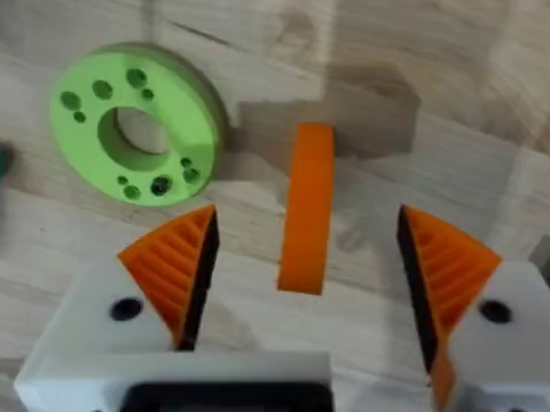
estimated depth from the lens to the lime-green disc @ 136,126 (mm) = 238
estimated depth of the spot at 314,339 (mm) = 333
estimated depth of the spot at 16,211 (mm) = 289
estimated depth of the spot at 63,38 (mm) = 217
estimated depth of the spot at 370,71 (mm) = 207
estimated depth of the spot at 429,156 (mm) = 230
